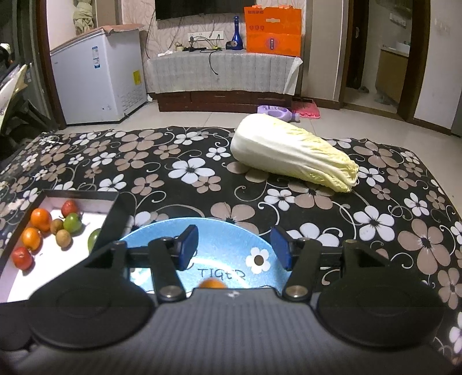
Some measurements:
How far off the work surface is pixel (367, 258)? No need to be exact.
approximately 14 centimeters

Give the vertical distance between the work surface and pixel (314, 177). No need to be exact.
approximately 2 centimeters

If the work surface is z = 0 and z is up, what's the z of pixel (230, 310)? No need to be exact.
approximately 15 centimeters

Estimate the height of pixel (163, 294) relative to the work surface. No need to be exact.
approximately 15 centimeters

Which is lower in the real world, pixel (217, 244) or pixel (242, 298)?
pixel (217, 244)

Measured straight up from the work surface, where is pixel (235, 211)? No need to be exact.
approximately 0 centimeters

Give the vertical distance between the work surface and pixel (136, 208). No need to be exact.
approximately 0 centimeters

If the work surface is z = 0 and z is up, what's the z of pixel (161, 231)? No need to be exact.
approximately 3 centimeters

